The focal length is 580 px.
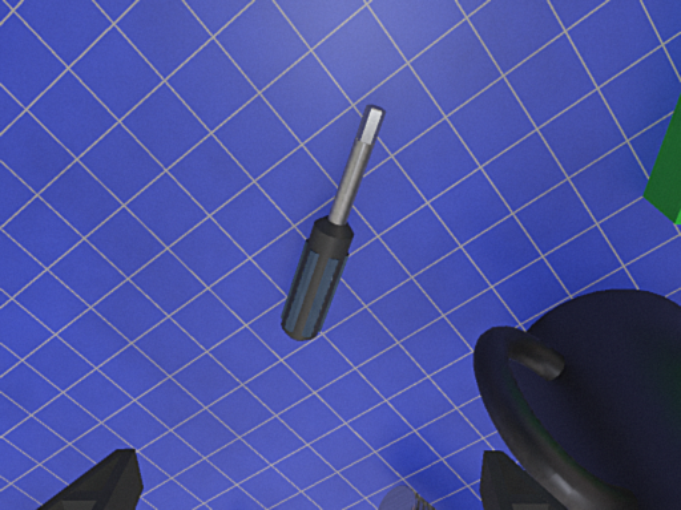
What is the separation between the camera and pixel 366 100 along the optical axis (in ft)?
0.56

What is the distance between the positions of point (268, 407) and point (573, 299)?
0.12 metres

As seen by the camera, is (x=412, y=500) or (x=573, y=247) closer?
(x=573, y=247)

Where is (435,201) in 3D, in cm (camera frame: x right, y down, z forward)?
(3.0, -1.7, 18.4)

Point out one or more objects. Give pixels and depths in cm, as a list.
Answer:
- mug (592,399): 16.3 cm
- screwdriver (329,242): 17.6 cm

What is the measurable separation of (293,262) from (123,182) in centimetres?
6.0

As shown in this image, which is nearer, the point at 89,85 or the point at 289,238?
the point at 89,85

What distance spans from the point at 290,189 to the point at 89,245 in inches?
2.81

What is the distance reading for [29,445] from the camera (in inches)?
9.39

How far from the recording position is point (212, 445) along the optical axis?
0.24 metres

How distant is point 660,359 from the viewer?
6.45 inches

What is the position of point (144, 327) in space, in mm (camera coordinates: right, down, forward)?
(-71, 26, 209)

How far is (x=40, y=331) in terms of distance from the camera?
0.21m

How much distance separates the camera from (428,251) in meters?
0.19

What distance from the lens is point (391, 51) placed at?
163 mm

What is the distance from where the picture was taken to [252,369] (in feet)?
0.71

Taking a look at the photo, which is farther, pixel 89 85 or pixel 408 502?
pixel 408 502

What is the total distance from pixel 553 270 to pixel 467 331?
3.7 cm
